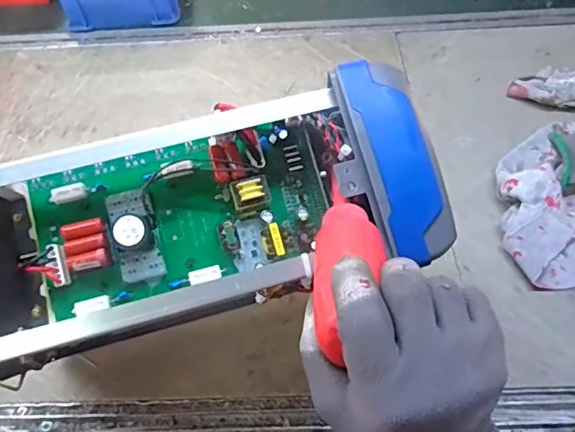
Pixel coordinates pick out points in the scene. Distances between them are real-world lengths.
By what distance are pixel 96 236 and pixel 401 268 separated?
214 mm

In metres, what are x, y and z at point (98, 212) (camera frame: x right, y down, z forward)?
(-0.140, -0.003, 0.370)

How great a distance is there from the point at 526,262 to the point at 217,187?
0.38 metres

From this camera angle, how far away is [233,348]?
53.9 cm

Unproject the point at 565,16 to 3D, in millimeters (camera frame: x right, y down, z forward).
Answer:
(497, -356, 907)

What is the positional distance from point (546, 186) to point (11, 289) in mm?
565

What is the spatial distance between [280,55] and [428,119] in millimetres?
277

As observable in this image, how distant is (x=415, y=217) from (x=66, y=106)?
0.65 m

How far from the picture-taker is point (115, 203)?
370 millimetres

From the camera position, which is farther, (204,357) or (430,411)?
(204,357)

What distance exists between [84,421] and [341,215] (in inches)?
14.47

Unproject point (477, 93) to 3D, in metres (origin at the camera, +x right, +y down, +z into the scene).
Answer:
(0.293, -0.188, 0.780)

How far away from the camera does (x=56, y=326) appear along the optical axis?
321 millimetres

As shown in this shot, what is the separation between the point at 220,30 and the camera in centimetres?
90.0

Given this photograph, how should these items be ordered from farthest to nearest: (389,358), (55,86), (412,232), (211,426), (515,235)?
(55,86) → (515,235) → (211,426) → (412,232) → (389,358)

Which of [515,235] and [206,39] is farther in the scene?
[206,39]

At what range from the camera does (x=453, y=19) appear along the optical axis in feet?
2.98

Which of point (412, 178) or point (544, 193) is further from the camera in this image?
point (544, 193)

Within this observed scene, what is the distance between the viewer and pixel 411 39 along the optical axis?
0.87 metres

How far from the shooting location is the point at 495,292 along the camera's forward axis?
0.57 m

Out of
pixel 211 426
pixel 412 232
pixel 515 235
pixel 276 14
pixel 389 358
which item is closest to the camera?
pixel 389 358

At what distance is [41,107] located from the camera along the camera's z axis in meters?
0.79

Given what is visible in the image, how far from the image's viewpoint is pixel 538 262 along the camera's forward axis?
57.1 cm
